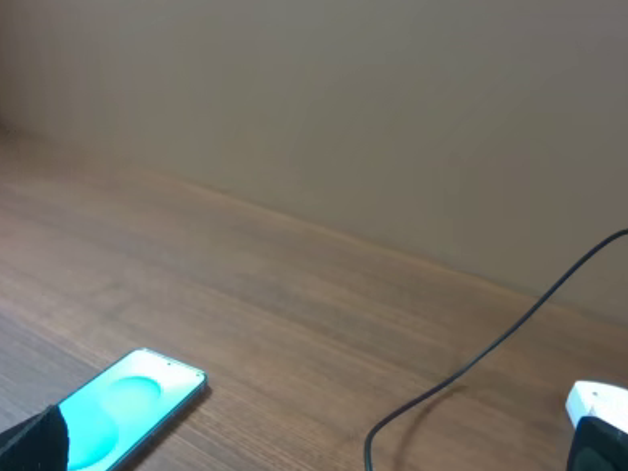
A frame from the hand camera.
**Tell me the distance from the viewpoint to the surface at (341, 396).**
It's about 39.4 centimeters away.

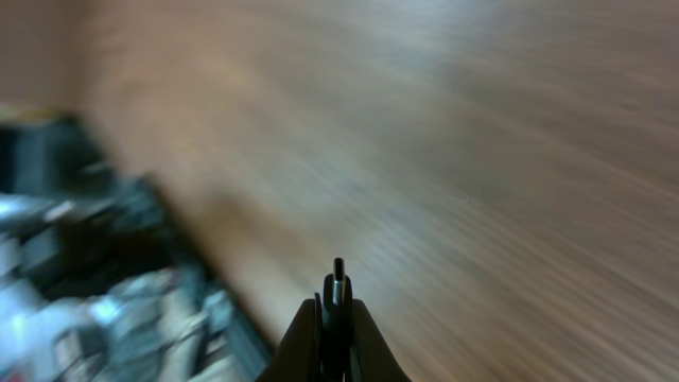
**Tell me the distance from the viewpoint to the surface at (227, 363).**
It's about 36.6 centimeters away.

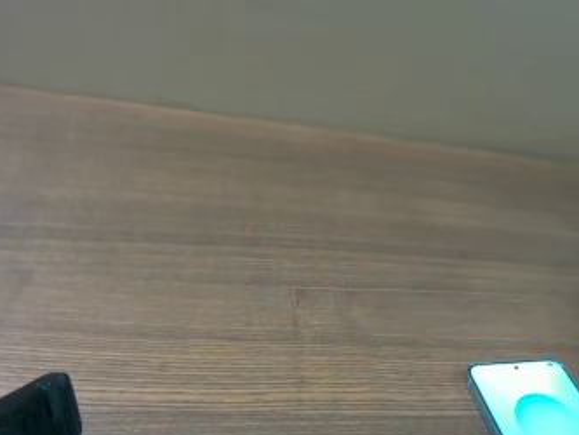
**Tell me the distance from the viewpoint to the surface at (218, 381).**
It's about 31.3 centimeters away.

